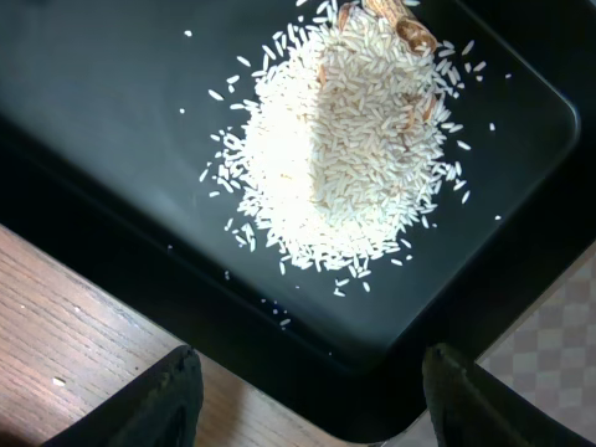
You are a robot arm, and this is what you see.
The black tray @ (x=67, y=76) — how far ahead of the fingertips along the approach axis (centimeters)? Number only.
11.5
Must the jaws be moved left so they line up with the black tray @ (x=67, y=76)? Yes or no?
yes
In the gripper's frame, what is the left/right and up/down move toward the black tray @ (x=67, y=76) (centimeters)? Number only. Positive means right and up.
-10.6, 5.3
